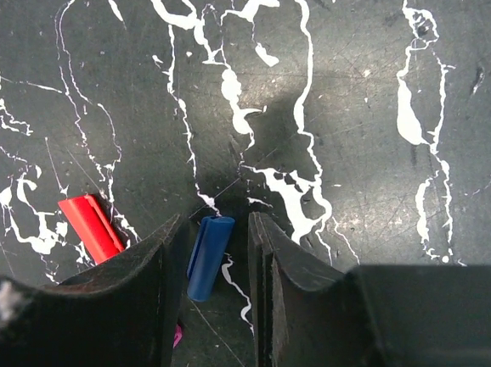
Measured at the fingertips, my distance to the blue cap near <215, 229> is 0.2in.
